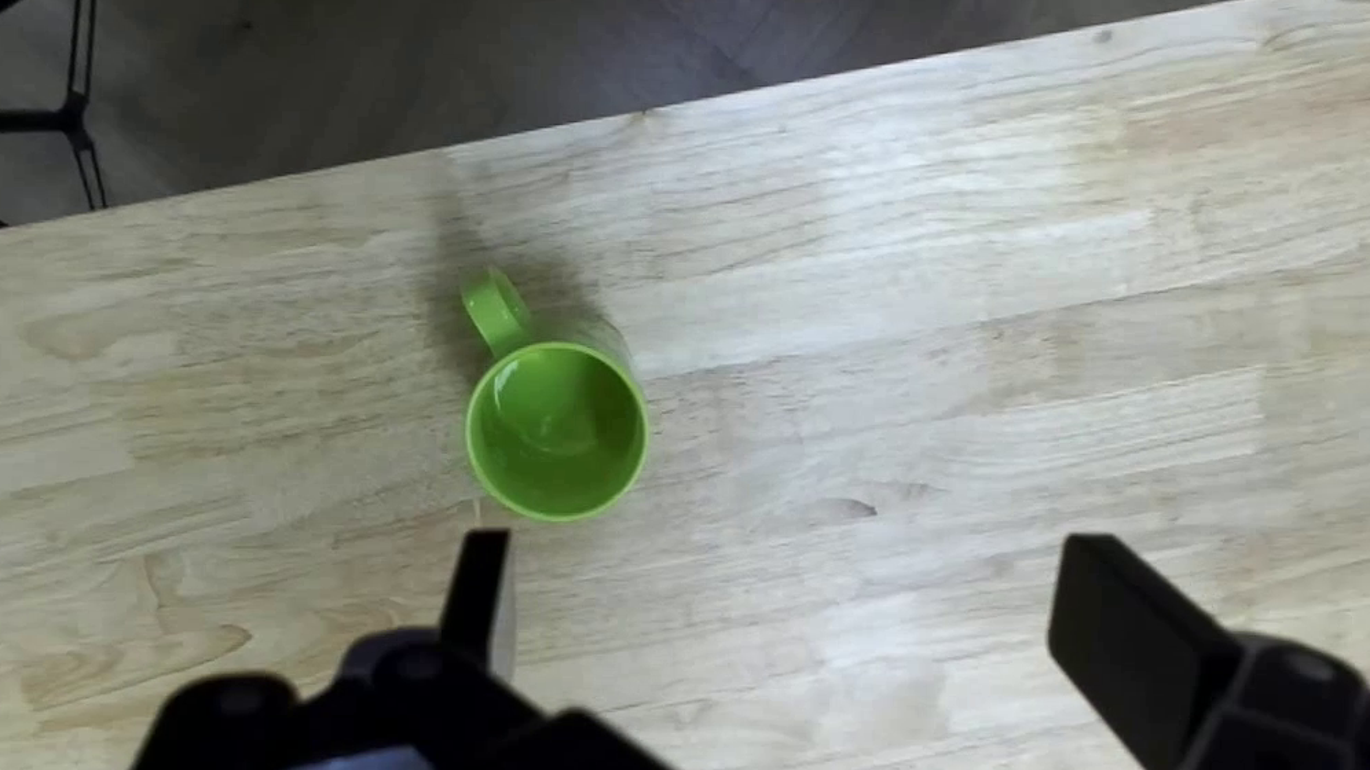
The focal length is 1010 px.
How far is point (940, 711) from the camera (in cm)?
61.9
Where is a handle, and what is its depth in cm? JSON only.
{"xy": [488, 293], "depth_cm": 46.3}
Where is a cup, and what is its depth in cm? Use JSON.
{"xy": [556, 406], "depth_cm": 54.5}
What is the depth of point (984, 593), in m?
0.595
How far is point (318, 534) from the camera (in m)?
0.577
